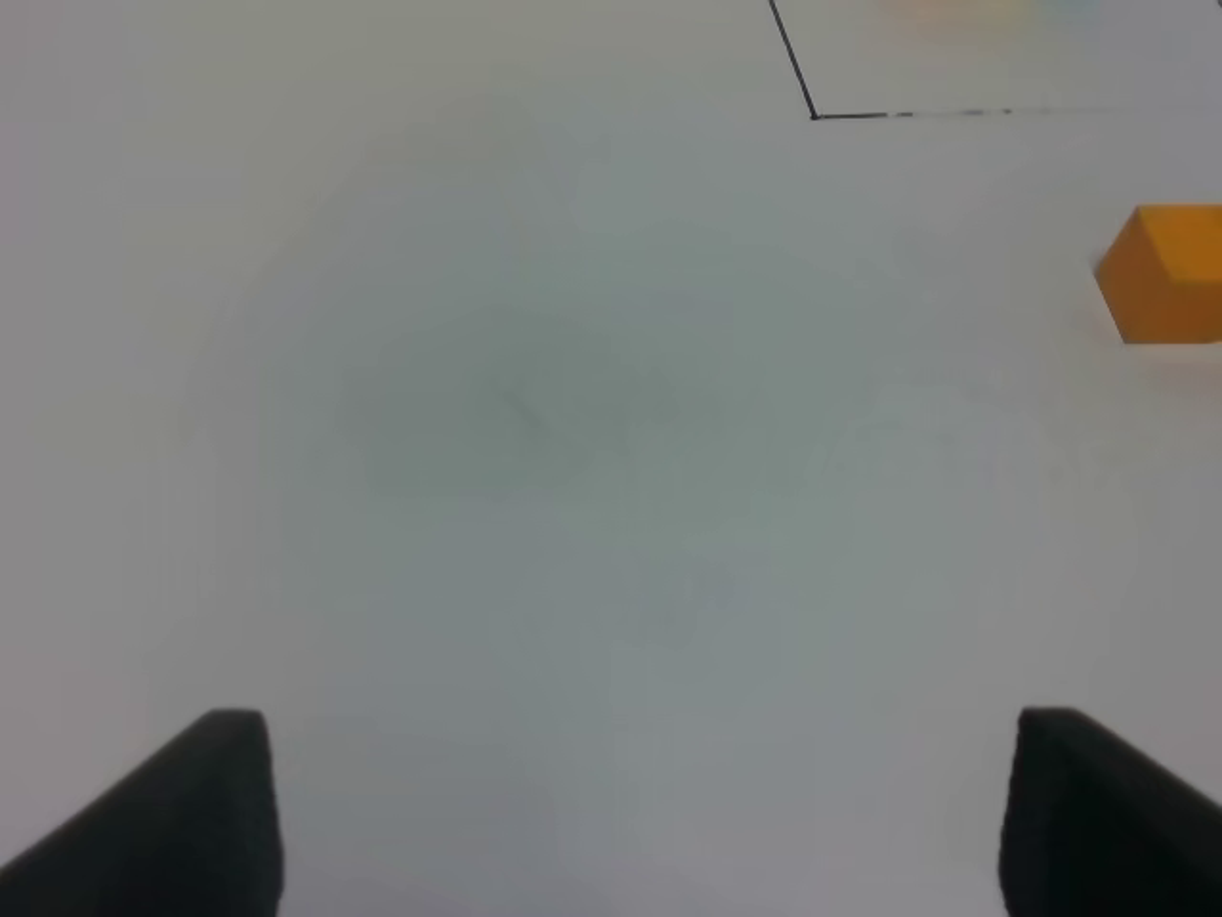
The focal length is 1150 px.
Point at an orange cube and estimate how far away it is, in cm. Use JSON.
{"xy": [1165, 279], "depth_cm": 43.3}
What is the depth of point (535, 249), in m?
0.451
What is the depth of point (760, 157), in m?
0.495
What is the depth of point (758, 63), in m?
0.533
